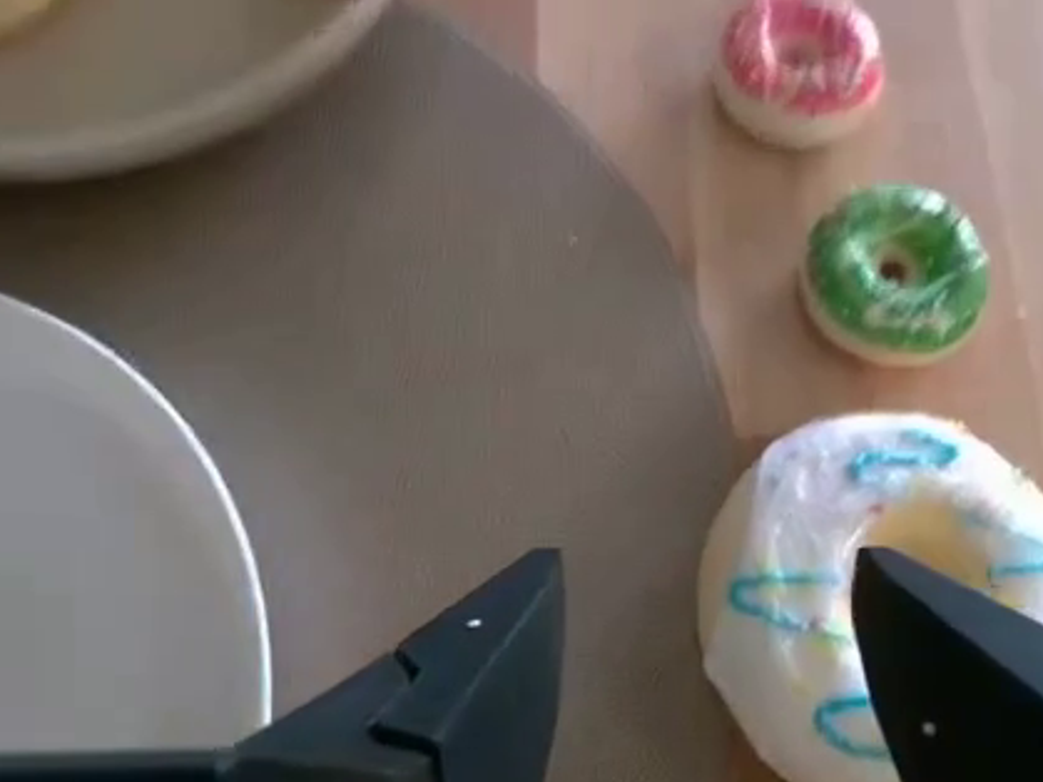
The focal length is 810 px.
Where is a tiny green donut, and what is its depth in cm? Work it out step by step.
Position in the image: (894, 262)
Edge pixels: (805, 275), (986, 275)
Size in the image = 986 − 805 = 181 px
Actual size ≈ 4.5 cm
Depth = focal length × actual size ÷ size in the image = 810 × 4.5 ÷ 181 = 20.1 cm
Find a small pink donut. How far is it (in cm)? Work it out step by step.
Position in the image: (800, 73)
Edge pixels: (720, 57), (882, 84)
Size in the image = √((882 − 720)² + (84 − 57)²) = 164 px
Actual size ≈ 4.7 cm
Depth = focal length × actual size ÷ size in the image = 810 × 4.7 ÷ 164 = 23.2 cm
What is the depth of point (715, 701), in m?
0.171
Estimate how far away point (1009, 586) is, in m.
0.154
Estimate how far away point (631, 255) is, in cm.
20.8
